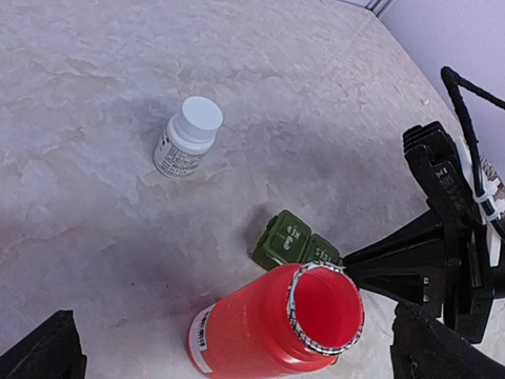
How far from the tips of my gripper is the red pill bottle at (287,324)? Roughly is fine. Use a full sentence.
Distance from the claw tips to the red pill bottle at (287,324) is estimated at 47 mm.
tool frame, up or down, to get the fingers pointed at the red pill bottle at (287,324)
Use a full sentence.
In the gripper's own frame, pointing straight at the red pill bottle at (287,324) requires the gripper to move down.
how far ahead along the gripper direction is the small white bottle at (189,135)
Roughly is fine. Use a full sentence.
Along the gripper's pointing direction, the small white bottle at (189,135) lies ahead of the fingertips by 154 mm.
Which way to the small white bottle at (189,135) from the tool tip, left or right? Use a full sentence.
With the gripper as reference, the small white bottle at (189,135) sits to the left.
